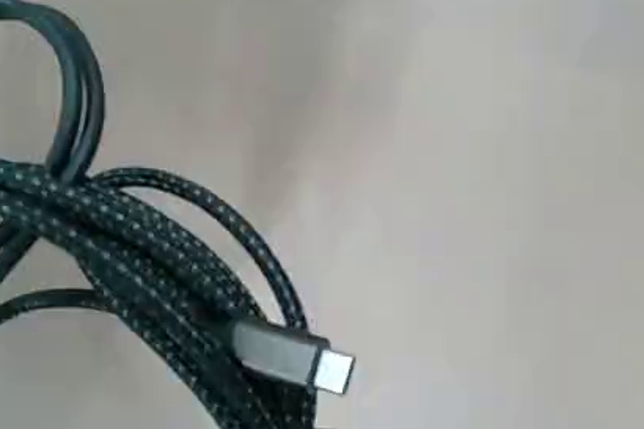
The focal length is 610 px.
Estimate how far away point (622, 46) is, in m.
0.288
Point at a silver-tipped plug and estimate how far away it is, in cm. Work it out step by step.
Position in the image: (294, 351)
Endpoints: (231, 339), (350, 373)
Size in pixels = sqrt((350 - 231)**2 + (373 - 339)**2) = 124 px
Real size ~ 2.5 cm
Distance = focal length * real size / size in pixels = 610 * 2.5 / 124 = 12.3 cm
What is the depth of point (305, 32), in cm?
28.7
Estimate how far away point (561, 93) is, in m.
0.293
